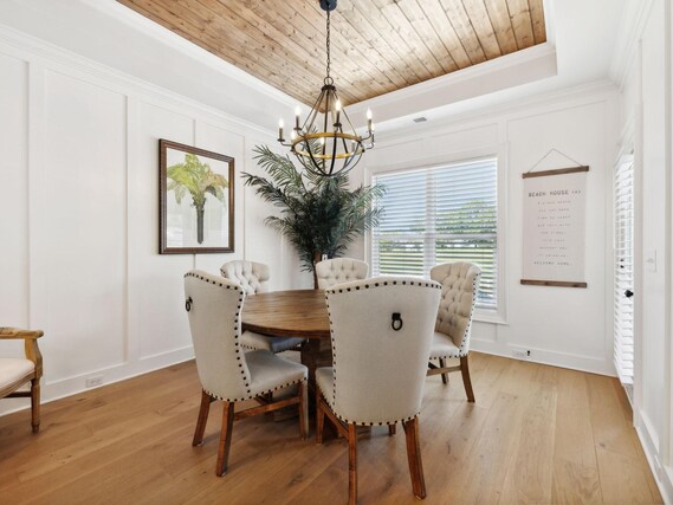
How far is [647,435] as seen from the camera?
1.95 metres

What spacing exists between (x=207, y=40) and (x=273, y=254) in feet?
8.14

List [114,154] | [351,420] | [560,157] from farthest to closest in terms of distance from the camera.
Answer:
[560,157]
[114,154]
[351,420]

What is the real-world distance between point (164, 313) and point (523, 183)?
12.6ft

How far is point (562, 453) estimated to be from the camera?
6.41ft

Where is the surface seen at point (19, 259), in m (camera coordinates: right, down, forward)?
(-2.28, 0.05, 2.33)

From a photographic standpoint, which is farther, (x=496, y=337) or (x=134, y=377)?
(x=496, y=337)

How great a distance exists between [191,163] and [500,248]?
3.38 metres

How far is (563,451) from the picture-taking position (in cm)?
198

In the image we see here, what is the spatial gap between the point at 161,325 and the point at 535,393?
3352mm

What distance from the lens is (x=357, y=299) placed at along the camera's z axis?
55.3 inches

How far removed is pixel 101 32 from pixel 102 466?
2844mm

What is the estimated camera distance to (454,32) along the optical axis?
284 cm

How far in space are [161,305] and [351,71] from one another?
301 centimetres

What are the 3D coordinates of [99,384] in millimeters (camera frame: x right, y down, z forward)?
(-1988, 1112, 2745)

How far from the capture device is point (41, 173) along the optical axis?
2.42 metres

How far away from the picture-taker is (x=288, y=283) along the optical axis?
4.67 m

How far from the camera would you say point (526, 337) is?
3.55 meters

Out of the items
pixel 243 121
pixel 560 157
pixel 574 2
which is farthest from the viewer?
pixel 243 121

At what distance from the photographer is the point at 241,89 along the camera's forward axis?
3464mm

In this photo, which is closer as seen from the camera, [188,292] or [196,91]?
[188,292]

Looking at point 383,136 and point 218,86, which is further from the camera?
point 383,136

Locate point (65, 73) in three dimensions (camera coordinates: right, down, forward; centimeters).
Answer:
(-211, -139, 253)
